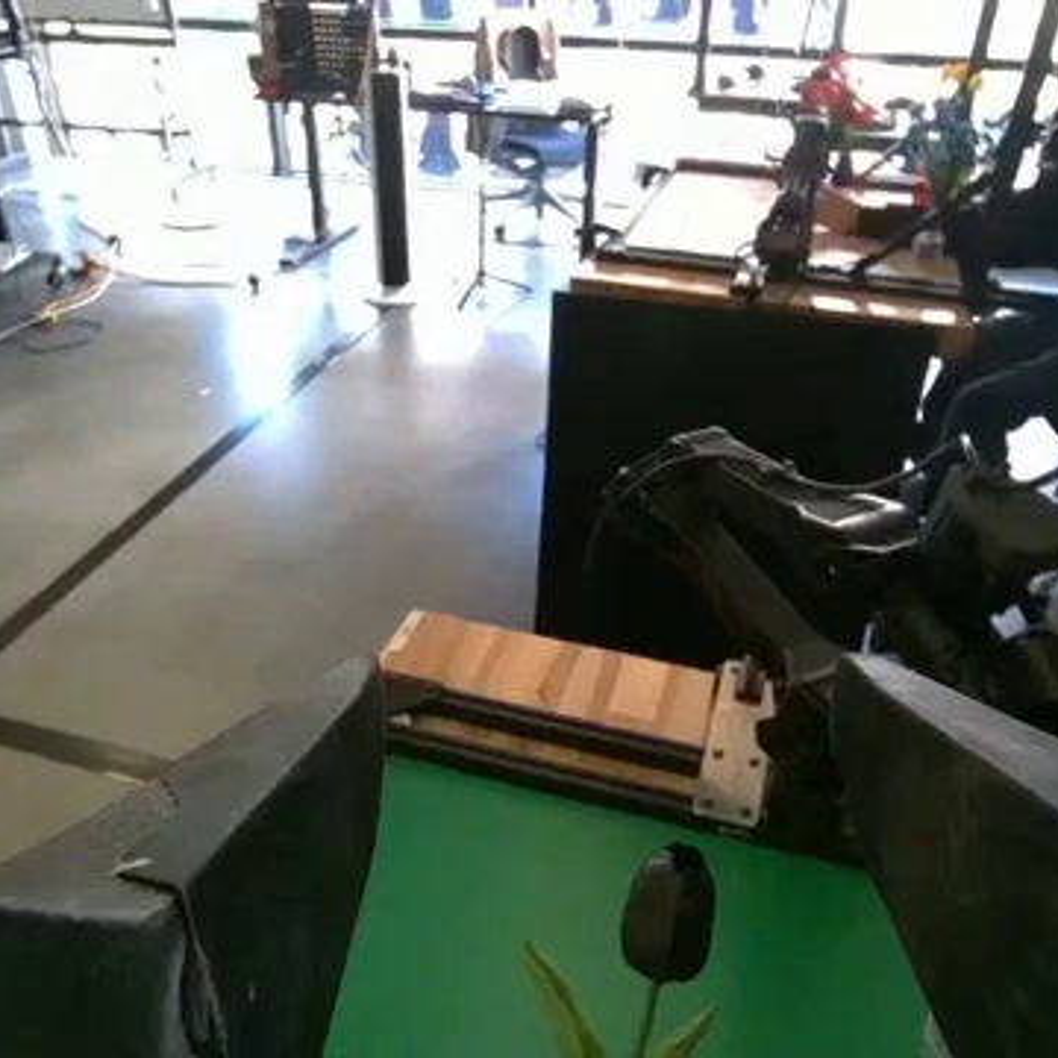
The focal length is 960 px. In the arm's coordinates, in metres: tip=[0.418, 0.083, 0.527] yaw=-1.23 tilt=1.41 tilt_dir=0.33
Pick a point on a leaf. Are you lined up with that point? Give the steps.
Leaf: at (559, 1000)
Going straight down, the gripper lands: below the image
Offset right in the image ≈ 0.012 m
Offset up in the image ≈ 0.143 m
Image right, in the arm's axes = (cos(yaw), sin(yaw)) = (cos(-1.23), sin(-1.23)) = (0.334, -0.942)
Image up, in the arm's axes = (-sin(yaw), cos(yaw)) = (0.942, 0.334)
Move = offset right × image right + offset up × image up = 0.012 × (0.334, -0.942) + 0.143 × (0.942, 0.334) = (0.139, 0.036) m
Goal = tip + move = (0.418, 0.083) + (0.139, 0.036) = (0.557, 0.119) m
Distance to move = √(0.139² + 0.036²) = 0.144 m
Lined up (within 0.02 m)? 0.144 ≥ 0.02, so no
